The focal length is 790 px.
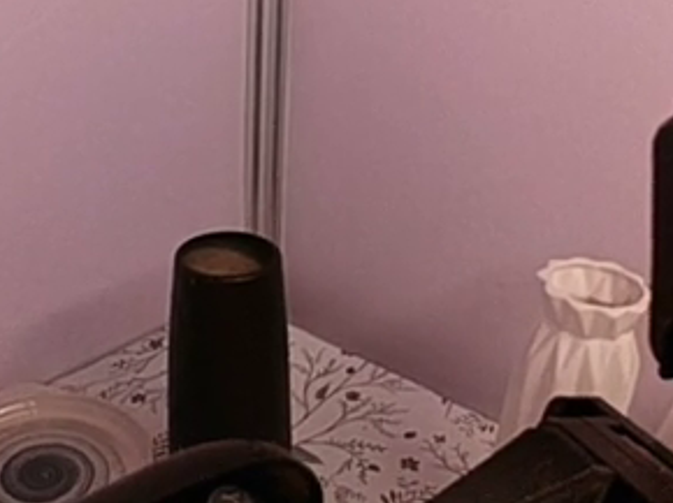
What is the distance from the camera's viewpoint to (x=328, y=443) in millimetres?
679

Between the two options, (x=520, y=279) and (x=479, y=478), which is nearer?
(x=479, y=478)

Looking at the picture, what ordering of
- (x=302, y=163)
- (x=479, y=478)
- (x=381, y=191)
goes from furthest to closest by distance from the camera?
(x=302, y=163)
(x=381, y=191)
(x=479, y=478)

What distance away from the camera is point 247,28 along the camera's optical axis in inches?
31.15

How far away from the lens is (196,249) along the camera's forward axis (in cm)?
53.0

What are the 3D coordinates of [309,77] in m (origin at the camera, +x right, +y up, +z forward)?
(-0.027, 0.179, 0.803)

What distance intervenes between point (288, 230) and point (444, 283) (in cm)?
20.2

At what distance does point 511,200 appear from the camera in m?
0.703

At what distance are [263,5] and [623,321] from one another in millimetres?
508

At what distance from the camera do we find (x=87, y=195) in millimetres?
696

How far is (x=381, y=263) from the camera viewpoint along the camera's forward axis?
2.695ft

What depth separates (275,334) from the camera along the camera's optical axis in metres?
0.531

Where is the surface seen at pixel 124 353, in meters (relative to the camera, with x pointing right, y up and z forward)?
(-0.214, -0.104, 0.776)

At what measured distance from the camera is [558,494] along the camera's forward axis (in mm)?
142

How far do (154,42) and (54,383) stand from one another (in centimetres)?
33.7

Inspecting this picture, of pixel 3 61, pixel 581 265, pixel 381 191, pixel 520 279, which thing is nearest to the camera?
pixel 581 265

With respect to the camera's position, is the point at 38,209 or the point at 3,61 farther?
the point at 38,209

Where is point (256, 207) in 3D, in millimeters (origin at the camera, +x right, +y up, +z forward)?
(-89, 49, 877)

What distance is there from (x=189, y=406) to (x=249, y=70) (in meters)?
0.401

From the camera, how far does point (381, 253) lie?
0.818m

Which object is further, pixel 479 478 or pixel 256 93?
pixel 256 93

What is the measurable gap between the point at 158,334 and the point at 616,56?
0.525 metres

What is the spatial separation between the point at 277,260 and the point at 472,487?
38.5cm
